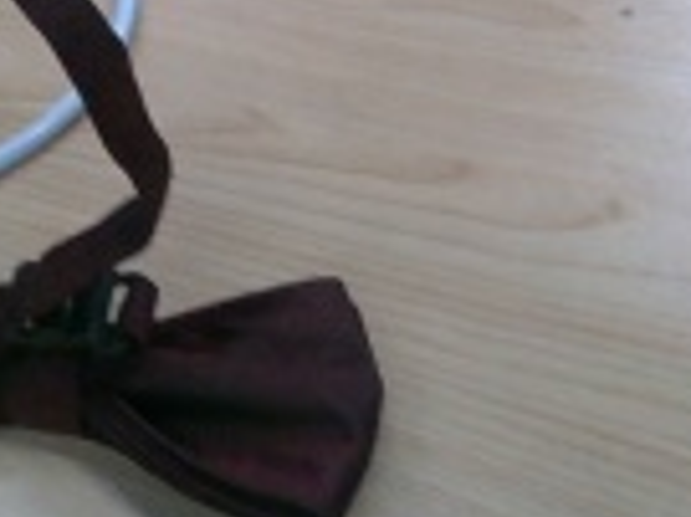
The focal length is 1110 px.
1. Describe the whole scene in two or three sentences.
A dark maroon bow tie with a strap and a dark buckle lies on a pale wood-grain surface, partly cut off at the left edge. A curved, pale bluish cable-like object shows in the upper left corner. The image is blurry, and the right side of the surface is mostly empty.
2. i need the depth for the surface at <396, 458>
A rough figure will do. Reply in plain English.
Looks like 0.21m.
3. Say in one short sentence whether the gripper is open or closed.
No gripper can be seen in this photo, so its state can't be told.
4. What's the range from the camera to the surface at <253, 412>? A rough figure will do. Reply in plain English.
I'd estimate 0.19m.
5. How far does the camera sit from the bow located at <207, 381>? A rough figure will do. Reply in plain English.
Roughly 0.20m.
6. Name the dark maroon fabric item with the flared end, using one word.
Bowtie
